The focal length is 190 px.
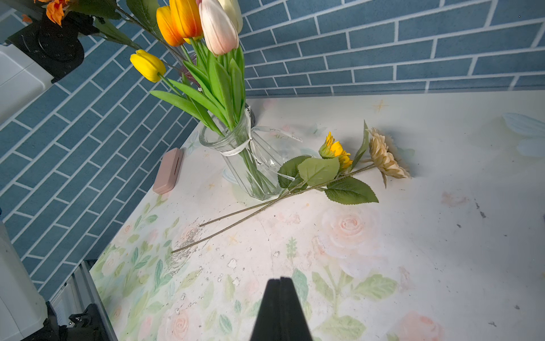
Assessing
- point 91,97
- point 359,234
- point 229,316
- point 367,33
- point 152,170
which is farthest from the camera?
point 152,170

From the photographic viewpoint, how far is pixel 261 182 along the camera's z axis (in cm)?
39.3

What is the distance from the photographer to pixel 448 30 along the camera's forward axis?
0.329m

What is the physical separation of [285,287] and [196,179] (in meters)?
0.564

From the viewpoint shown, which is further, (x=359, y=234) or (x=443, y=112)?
(x=443, y=112)

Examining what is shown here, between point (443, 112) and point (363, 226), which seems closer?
point (363, 226)

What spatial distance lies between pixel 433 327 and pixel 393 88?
1.427ft

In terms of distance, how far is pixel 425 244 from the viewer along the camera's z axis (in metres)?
0.277

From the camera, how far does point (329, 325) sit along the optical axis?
27.7cm

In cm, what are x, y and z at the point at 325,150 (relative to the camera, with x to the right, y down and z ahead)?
(9.4, -4.7, 35.7)

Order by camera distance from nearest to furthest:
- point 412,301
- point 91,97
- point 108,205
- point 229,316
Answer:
point 412,301 < point 229,316 < point 91,97 < point 108,205

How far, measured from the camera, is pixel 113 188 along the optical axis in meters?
0.655

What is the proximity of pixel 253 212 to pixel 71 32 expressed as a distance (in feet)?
1.294

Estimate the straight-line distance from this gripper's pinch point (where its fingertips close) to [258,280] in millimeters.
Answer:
290

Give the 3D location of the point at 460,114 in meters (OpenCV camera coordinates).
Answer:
(0.339, -0.108, 0.350)

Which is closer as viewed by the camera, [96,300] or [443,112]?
[443,112]

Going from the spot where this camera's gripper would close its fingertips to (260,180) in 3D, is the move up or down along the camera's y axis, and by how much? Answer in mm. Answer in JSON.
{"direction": "up", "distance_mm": 44}

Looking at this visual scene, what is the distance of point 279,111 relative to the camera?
591 mm

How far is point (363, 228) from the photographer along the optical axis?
0.322m

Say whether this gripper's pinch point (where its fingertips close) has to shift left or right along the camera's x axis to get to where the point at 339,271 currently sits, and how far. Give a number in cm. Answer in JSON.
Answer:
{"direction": "right", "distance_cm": 10.1}

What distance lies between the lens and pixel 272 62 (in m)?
0.556

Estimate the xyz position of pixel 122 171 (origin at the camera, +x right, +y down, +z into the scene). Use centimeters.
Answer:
(-53.1, -2.0, 66.4)

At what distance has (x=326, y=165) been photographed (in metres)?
0.339

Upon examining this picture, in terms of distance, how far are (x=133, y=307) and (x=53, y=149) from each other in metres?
0.463

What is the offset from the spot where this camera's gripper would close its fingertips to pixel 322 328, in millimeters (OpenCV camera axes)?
(67, 155, 184)

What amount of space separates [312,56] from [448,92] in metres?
0.301

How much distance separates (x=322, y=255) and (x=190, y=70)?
342 mm
